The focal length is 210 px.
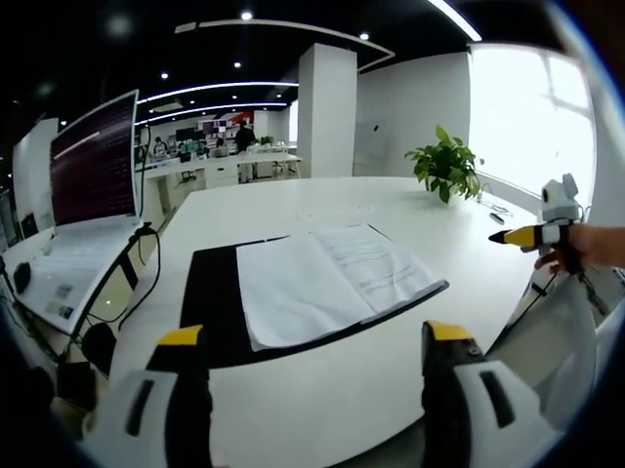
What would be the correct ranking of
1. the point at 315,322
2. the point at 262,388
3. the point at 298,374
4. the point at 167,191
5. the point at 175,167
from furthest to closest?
1. the point at 167,191
2. the point at 175,167
3. the point at 315,322
4. the point at 298,374
5. the point at 262,388

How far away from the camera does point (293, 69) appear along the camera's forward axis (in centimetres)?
374.8

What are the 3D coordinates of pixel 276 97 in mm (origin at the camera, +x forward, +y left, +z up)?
(5735, 1272, 4590)

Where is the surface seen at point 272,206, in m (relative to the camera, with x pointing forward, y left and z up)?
(0.742, 0.153, 0.103)

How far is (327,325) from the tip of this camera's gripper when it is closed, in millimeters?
174

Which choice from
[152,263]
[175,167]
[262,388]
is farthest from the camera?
[175,167]

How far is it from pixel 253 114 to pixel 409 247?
23.266 ft

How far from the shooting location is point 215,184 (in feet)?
7.021

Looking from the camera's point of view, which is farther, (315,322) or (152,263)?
(152,263)

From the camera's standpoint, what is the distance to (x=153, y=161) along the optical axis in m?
3.946

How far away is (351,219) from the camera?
25.11 inches

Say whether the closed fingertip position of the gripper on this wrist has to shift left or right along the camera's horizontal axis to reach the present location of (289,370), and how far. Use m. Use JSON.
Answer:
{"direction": "left", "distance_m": 0.035}

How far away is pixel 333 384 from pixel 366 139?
3.932m

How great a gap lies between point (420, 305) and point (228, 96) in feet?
23.382

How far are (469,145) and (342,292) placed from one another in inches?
104.00

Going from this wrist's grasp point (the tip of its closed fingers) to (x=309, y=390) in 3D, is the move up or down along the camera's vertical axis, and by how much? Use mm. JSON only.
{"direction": "down", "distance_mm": 122}

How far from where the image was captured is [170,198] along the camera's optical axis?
2.647 meters

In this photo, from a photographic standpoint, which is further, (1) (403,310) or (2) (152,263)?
(2) (152,263)

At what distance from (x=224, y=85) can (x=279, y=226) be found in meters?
5.165

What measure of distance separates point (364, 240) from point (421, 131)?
9.206 ft

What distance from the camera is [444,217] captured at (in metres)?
0.698

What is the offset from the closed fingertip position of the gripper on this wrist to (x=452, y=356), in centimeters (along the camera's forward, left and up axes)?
(-5.9, -5.1, 1.0)

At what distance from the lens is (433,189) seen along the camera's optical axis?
0.840 metres

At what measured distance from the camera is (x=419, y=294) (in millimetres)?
319

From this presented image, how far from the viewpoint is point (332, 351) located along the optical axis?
239mm

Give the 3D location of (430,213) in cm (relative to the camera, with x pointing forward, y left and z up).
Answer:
(74.1, -47.0, 8.7)

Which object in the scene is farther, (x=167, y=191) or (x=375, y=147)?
(x=375, y=147)
